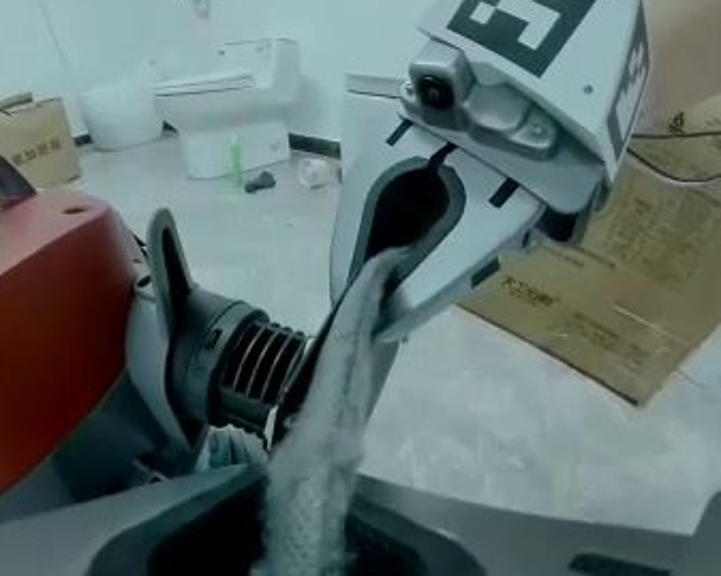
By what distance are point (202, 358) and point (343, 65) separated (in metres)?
1.797

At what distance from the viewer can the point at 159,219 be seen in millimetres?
100

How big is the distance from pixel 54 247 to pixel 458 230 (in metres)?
0.158

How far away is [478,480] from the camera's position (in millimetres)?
492

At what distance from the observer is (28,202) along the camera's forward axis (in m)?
0.109

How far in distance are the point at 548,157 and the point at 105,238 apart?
18.1 cm

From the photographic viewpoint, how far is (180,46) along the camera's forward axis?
71.69 inches

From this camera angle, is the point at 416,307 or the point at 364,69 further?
the point at 364,69

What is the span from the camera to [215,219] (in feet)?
3.435

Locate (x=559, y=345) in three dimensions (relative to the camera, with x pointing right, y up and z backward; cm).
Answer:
(46.6, -12.5, -72.9)

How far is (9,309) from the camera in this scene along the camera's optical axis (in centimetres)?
6.2

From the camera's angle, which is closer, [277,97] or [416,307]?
[416,307]

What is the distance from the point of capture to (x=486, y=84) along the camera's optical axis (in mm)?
125

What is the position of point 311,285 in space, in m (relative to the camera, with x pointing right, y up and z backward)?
(-0.123, 0.006, -0.813)

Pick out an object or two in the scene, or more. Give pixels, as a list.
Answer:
- band (309, 495)

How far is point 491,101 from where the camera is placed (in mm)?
126

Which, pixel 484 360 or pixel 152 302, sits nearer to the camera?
pixel 152 302

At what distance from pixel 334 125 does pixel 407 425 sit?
1603mm
